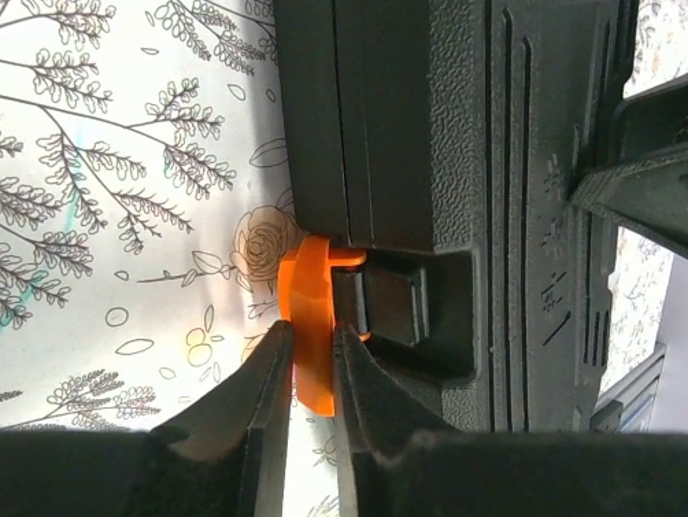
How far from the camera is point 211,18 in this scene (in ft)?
0.489

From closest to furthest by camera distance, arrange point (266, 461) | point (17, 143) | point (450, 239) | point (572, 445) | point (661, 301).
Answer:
point (572, 445) < point (266, 461) < point (17, 143) < point (450, 239) < point (661, 301)

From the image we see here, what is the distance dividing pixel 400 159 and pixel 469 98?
0.022 meters

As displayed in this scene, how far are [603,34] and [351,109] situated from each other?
0.104 metres

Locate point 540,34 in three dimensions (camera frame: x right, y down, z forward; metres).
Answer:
(0.056, -0.064, 0.154)

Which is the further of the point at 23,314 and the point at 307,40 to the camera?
the point at 307,40

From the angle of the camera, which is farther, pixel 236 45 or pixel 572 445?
pixel 236 45

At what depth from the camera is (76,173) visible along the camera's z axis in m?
0.130

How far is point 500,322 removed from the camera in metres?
0.169

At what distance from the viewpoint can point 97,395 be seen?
14.4 centimetres

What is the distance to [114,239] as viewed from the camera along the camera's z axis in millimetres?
140

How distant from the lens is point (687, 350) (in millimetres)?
720

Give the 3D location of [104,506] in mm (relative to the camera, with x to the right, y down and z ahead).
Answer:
(-14, 15, 30)

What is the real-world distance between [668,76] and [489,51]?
1.482 ft

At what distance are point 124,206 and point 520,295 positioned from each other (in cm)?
12.4

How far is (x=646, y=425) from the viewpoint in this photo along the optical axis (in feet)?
2.421

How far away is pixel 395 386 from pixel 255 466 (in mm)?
38

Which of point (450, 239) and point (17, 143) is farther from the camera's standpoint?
point (450, 239)

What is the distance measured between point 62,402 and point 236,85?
10.2cm

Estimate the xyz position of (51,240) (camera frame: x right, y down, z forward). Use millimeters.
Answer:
(-72, -4, 128)

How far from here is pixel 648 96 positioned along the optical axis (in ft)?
0.801

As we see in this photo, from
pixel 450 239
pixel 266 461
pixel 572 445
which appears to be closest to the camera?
pixel 572 445

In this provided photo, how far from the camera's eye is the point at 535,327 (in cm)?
18.8
